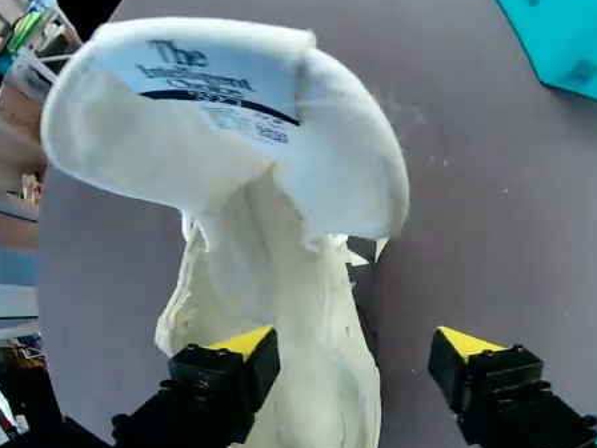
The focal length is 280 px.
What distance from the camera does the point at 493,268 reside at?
169 millimetres

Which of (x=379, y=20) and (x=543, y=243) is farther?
(x=379, y=20)

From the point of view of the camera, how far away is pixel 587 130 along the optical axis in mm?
165

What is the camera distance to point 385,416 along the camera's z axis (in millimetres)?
165

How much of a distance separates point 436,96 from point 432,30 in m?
0.094

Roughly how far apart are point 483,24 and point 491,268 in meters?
0.274

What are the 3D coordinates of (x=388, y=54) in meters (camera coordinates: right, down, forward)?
(0.075, -0.158, 0.215)

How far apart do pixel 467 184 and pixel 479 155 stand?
3.0 cm

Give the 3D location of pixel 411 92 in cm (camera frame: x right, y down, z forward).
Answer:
(9.0, -11.2, 20.4)

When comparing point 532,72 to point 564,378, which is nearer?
point 564,378

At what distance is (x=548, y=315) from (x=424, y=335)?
0.376ft

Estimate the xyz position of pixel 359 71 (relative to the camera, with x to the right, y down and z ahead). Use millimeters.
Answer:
(47, -134, 216)

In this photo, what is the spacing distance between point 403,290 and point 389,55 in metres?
0.206

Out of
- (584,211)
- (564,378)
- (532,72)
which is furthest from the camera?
(532,72)

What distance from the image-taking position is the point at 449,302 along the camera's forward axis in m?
0.172

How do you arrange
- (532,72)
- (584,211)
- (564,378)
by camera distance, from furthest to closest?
(532,72), (584,211), (564,378)

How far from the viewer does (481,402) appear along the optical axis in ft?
0.172

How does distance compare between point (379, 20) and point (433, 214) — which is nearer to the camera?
point (433, 214)

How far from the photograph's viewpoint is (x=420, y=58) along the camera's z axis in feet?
0.687

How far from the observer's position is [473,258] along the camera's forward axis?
0.571ft

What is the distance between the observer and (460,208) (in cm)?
18.2

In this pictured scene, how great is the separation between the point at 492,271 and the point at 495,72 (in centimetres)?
19.5

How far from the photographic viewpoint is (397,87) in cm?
20.7
